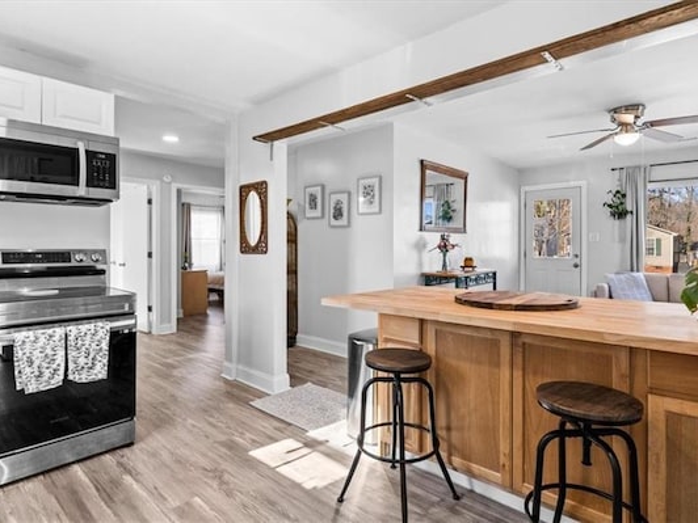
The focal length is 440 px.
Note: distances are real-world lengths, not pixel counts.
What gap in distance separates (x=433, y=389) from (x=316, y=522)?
2.70 ft

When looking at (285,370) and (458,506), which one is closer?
(458,506)

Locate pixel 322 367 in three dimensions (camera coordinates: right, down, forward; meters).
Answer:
(-0.27, 1.07, 4.50)

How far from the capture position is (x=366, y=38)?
8.76ft

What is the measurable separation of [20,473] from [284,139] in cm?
275

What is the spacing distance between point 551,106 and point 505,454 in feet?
11.1

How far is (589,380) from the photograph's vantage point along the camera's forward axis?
1.77 metres

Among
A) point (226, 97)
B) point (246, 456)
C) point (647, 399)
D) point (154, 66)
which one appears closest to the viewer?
point (647, 399)

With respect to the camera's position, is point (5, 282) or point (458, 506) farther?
point (5, 282)

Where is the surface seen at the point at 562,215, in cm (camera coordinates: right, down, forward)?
(337, -72, 693)

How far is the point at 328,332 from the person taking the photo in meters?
5.16

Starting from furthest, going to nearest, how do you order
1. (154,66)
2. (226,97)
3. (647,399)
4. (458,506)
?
(226,97) > (154,66) > (458,506) > (647,399)

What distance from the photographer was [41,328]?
234cm

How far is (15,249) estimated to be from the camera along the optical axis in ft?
9.22

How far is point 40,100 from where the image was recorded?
264 cm

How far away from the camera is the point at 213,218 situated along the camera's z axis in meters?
10.2

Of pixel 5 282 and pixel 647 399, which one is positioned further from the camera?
pixel 5 282

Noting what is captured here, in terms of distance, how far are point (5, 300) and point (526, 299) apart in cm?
265

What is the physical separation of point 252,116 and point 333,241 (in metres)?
1.71

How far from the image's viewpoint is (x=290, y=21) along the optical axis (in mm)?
2519

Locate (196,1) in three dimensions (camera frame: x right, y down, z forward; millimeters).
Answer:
(-788, -1342, 2324)

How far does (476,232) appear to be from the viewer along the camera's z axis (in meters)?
6.12

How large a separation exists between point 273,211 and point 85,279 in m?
1.46
